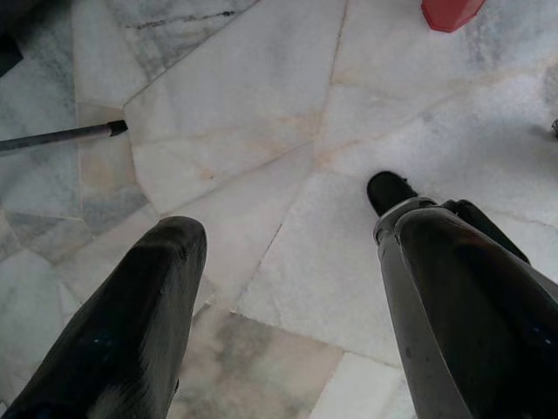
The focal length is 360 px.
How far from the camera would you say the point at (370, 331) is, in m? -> ~0.633 metres.
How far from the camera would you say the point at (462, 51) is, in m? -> ~0.544 metres.
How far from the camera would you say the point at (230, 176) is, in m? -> ~0.653 metres.
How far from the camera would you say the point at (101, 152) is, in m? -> ~0.710 metres.
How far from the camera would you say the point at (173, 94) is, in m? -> ~0.652 metres.
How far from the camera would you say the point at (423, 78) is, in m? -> ~0.559 metres.
